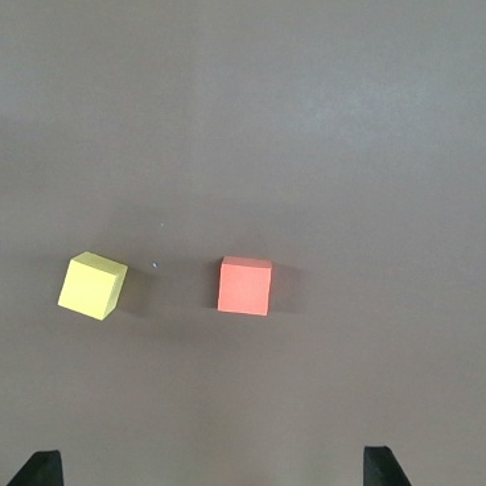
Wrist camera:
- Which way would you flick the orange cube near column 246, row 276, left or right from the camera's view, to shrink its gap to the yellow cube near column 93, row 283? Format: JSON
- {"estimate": "left"}
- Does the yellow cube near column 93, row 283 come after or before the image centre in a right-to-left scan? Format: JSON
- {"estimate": "after"}
